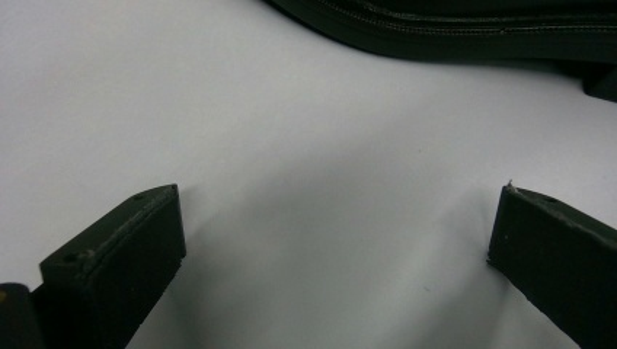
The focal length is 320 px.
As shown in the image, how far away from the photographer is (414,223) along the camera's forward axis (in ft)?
0.372

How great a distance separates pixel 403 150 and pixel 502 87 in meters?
0.056

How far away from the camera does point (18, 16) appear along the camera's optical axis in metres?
0.156

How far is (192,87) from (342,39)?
0.072 metres

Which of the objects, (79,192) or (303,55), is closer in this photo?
(79,192)

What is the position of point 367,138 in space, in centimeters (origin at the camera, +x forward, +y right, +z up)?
(12.8, 2.4, 1.5)

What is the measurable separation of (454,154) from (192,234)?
0.103 m

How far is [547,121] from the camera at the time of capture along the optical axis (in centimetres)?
12.9

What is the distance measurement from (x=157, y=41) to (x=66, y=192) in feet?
0.263

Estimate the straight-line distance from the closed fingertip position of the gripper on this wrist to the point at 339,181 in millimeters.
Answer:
9

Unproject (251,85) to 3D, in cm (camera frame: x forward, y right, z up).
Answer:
(14.0, -2.6, 4.0)

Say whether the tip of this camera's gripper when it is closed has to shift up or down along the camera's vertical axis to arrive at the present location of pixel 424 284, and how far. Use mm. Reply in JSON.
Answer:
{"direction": "down", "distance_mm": 29}

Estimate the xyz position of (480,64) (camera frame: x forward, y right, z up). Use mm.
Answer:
(142, 78, 50)

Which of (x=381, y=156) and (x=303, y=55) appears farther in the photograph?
(x=303, y=55)

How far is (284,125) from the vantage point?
0.131 metres

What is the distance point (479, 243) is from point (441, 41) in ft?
0.278

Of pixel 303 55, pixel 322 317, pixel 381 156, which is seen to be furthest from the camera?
pixel 303 55

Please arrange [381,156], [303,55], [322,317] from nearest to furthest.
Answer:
1. [322,317]
2. [381,156]
3. [303,55]

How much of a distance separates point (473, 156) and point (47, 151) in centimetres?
17.2

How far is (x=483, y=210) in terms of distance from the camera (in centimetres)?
11.5

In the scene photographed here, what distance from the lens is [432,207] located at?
116mm

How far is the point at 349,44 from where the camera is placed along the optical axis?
14.7cm

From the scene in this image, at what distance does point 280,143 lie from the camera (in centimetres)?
12.8

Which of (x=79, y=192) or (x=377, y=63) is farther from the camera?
(x=377, y=63)

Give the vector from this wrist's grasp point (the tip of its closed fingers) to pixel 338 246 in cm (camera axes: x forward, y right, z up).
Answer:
(-0.3, 0.1, -1.8)

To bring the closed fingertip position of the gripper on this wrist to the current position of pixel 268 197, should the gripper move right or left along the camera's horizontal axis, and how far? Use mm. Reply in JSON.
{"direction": "left", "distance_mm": 25}

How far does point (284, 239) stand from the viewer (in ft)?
0.367
